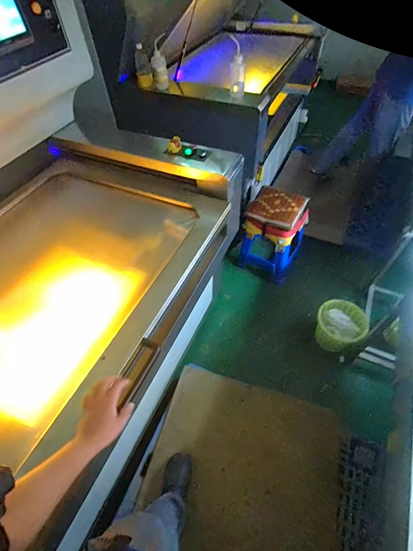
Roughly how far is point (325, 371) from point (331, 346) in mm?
174

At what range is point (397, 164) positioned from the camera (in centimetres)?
190.0

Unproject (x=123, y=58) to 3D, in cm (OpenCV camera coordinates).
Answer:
(-47.5, -124.6, 164.0)

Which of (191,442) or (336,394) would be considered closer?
(191,442)

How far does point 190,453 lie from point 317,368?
87.2cm

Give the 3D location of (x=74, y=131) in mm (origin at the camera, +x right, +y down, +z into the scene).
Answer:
(-666, -724, 1440)

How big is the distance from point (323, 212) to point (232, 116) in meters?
1.284

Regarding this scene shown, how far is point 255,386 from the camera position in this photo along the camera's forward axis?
143.6cm

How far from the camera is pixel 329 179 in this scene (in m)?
2.338

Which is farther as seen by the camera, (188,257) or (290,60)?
(290,60)

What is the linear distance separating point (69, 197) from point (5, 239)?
1.016 ft

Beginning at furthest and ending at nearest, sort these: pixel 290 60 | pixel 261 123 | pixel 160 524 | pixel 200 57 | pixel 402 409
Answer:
pixel 200 57 > pixel 290 60 > pixel 261 123 > pixel 160 524 > pixel 402 409

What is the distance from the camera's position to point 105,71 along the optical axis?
1665 millimetres

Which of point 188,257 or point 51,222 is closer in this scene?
point 188,257

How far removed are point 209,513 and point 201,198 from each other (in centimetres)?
128.1

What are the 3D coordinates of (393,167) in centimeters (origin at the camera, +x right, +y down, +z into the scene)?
(126.2, -72.4, 192.4)

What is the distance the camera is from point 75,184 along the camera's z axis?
128.7 centimetres

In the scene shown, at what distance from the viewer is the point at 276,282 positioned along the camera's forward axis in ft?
6.470

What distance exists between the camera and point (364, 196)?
211.2 cm

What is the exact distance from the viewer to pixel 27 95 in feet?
3.222

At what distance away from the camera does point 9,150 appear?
3.657 feet

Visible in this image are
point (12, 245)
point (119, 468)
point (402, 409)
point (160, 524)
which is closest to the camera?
point (402, 409)

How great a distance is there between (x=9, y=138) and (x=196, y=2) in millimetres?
1140
